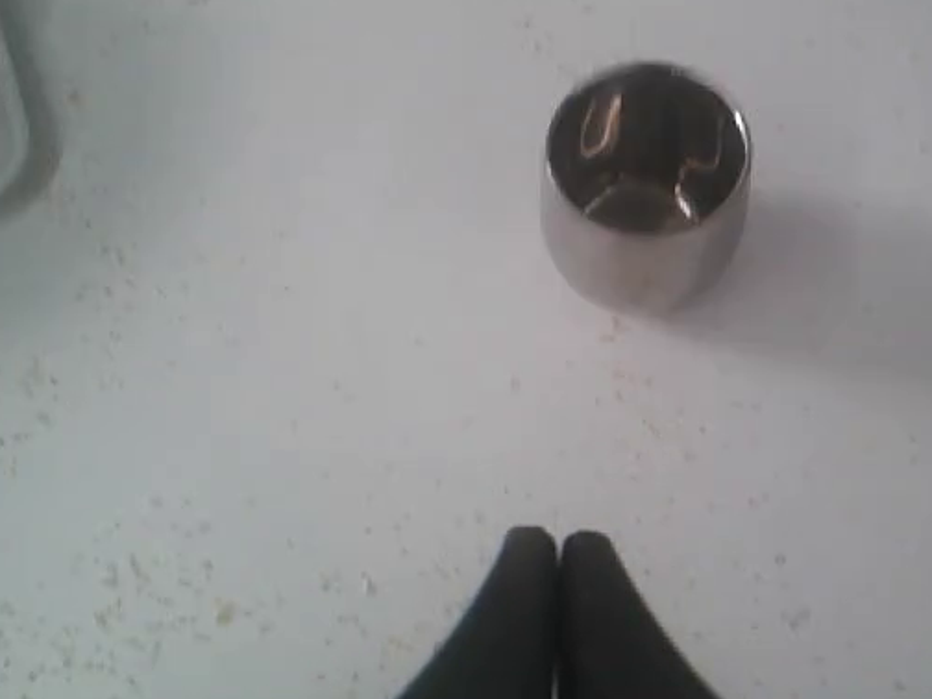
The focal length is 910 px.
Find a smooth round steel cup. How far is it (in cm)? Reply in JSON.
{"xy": [646, 189], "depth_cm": 35.0}
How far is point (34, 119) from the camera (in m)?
0.412
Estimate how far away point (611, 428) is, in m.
0.345
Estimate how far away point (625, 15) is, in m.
0.415
